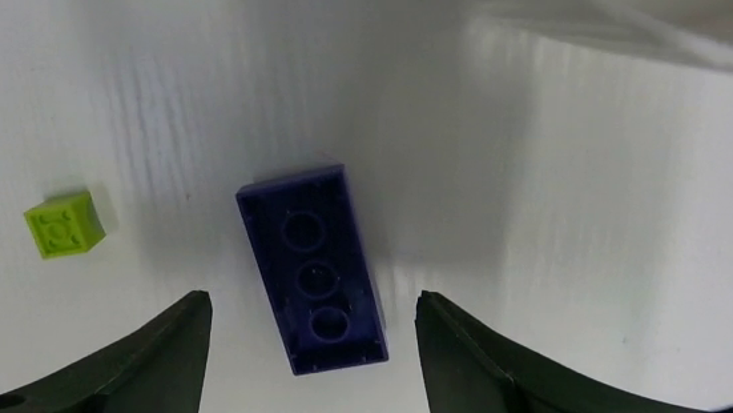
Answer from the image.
The camera is separated from the green brick at 64,224 by 6.2 inches.
The breadth of the green brick at 64,224 is about 0.8 inches.
